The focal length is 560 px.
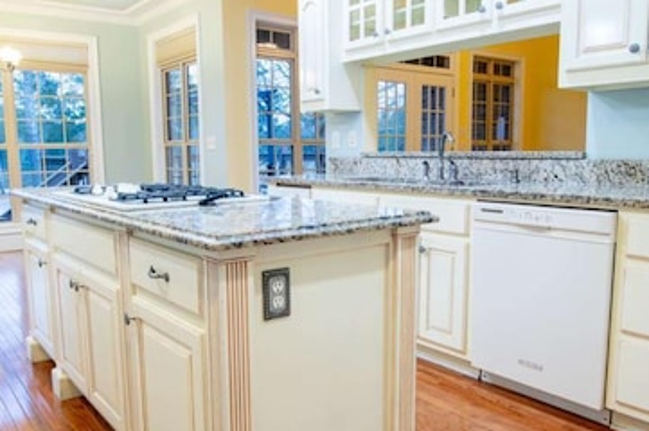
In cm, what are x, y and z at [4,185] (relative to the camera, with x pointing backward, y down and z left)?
(-612, -33, 360)

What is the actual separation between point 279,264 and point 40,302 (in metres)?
1.87

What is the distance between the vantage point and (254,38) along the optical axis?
5453mm

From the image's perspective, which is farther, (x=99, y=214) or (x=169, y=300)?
(x=99, y=214)

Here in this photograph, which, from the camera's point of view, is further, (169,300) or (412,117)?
(412,117)

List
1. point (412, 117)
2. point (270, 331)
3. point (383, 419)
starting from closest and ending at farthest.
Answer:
point (270, 331)
point (383, 419)
point (412, 117)

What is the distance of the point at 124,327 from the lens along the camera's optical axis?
169 centimetres

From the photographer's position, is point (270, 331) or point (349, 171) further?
point (349, 171)

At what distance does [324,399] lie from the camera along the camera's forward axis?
4.80 ft

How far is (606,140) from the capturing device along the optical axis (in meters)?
2.53

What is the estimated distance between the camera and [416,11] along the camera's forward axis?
314 centimetres

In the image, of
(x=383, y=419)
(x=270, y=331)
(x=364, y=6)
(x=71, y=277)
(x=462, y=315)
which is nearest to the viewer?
(x=270, y=331)

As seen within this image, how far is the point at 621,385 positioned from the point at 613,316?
249 millimetres

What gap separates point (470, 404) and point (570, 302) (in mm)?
597

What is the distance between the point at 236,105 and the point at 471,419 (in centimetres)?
392

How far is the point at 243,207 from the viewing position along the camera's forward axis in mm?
1752

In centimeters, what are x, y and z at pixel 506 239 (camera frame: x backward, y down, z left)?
(-233, 10, -75)

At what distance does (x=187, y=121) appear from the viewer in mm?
6128

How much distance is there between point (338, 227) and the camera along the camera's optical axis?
1.37m

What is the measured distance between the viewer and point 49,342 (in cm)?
259

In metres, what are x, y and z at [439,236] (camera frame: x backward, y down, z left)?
(-2.59, 0.10, -0.53)

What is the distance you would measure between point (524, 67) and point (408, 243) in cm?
578

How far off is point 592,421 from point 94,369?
6.27ft
